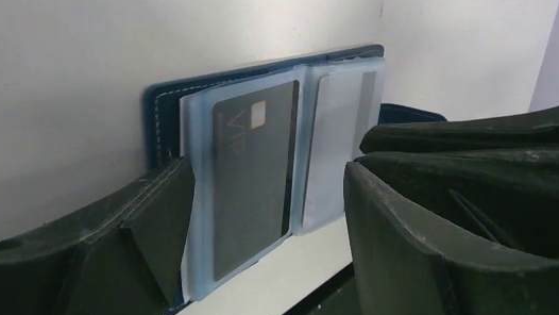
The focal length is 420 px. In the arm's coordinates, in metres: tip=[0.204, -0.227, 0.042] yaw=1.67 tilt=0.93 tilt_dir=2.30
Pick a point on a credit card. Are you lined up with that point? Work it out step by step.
Credit card: pixel (255, 122)
Spot straight below the gripper: (216, 142)
Gap right in the image: about 0.021 m
Gap up in the image: about 0.003 m
Image right, in the arm's axes = (cos(yaw), sin(yaw)) = (cos(1.67), sin(1.67)) = (-0.099, 0.995)
Image up, in the arm's axes = (-sin(yaw), cos(yaw)) = (-0.995, -0.099)
Move = gap right * image right + gap up * image up = 0.021 * (-0.099, 0.995) + 0.003 * (-0.995, -0.099) = (-0.005, 0.021) m
New position = tip + move = (0.204, -0.227) + (-0.005, 0.021) = (0.199, -0.206) m
Distance to move = sqrt((-0.005)^2 + 0.021^2) = 0.022 m
Lined up (within 0.02 m)? 0.022 >= 0.02, so no
